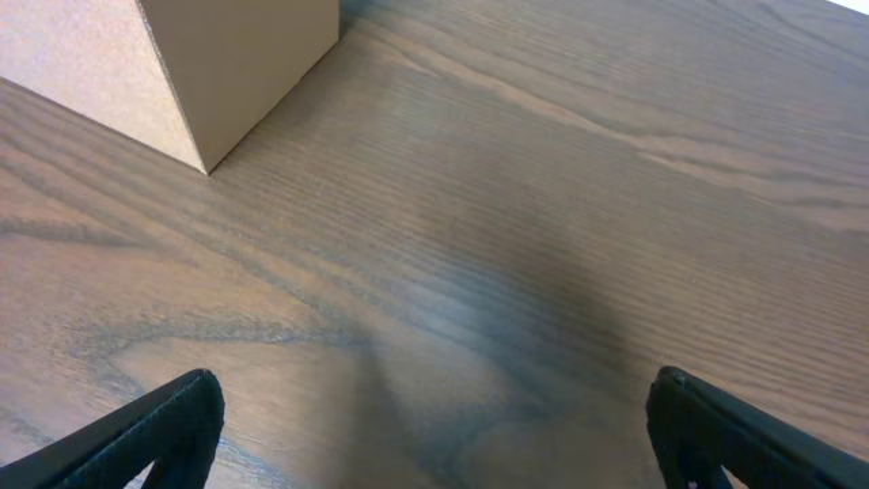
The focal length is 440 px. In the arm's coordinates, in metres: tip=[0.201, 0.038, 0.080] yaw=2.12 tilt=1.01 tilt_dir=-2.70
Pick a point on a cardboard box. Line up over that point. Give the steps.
Cardboard box: pixel (173, 68)
Spot straight below the gripper: (391, 459)
Gap right in the image ≈ -0.099 m
Gap up in the image ≈ 0.129 m
Image right, in the arm's axes = (cos(yaw), sin(yaw)) = (cos(2.12), sin(2.12)) = (-0.522, 0.853)
Image up, in the arm's axes = (-sin(yaw), cos(yaw)) = (-0.853, -0.522)
Move = gap right × image right + gap up × image up = -0.099 × (-0.522, 0.853) + 0.129 × (-0.853, -0.522) = (-0.058, -0.152) m
New position = tip + move = (0.201, 0.038) + (-0.058, -0.152) = (0.143, -0.114) m
Length of the move = √((-0.058)² + (-0.152)²) = 0.163 m
Already lined up (within 0.02 m)? 0.163 ≥ 0.02, so no
